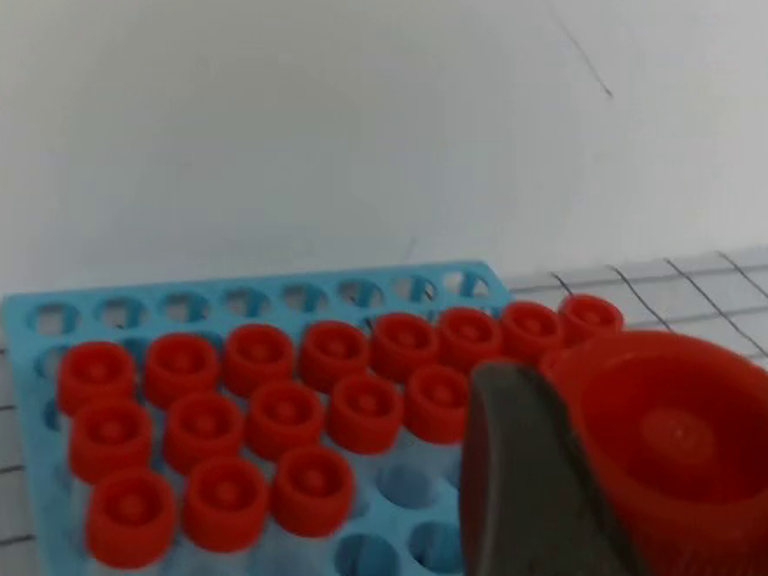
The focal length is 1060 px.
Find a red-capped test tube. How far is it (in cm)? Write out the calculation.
Position in the image: (286, 421)
Edges: (246, 447), (315, 393)
Size in pixels = √((315 - 246)² + (447 - 393)²) = 88 px
True size ≈ 3.2 cm
Depth = focal length × true size / size in pixels = 1060 × 3.2 / 88 = 38.5 cm
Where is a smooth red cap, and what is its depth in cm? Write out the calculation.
Position in the image: (130, 517)
Edges: (86, 518), (174, 518)
Size in pixels = 174 - 86 = 88 px
True size ≈ 2.8 cm
Depth = focal length × true size / size in pixels = 1060 × 2.8 / 88 = 33.7 cm
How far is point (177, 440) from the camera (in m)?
0.38
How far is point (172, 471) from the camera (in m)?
0.38
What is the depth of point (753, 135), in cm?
70.4
